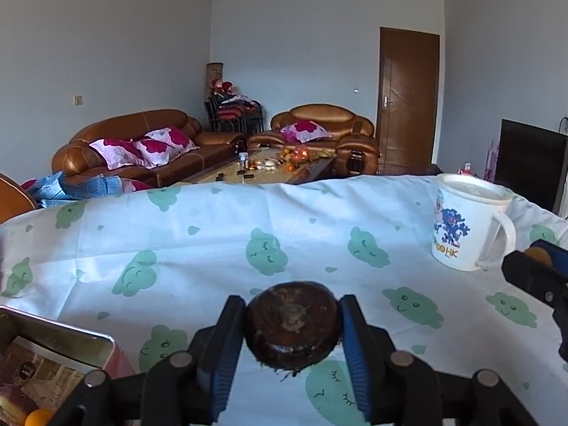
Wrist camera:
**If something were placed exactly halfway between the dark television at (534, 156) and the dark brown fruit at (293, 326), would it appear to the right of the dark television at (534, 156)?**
no

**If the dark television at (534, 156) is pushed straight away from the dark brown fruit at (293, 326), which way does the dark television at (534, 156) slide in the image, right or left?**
right

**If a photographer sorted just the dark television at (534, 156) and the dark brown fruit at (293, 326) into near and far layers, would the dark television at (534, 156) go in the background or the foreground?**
the background

